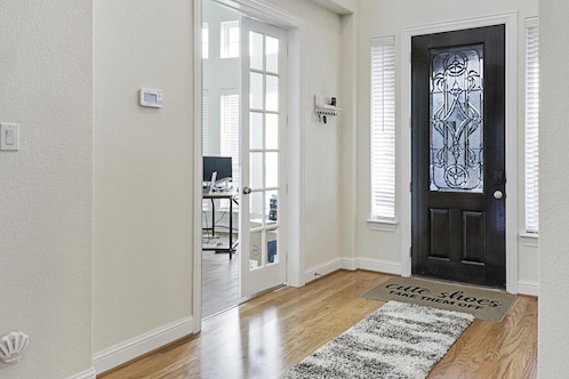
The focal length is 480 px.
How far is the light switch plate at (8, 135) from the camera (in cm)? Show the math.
Edges: (9, 123), (9, 151)
Physical size ≈ 12.2 cm
Apparent size = 151 − 123 = 28 px
Distance = focal length × physical size ÷ apparent size = 480 × 12.2 ÷ 28 = 209.1 cm
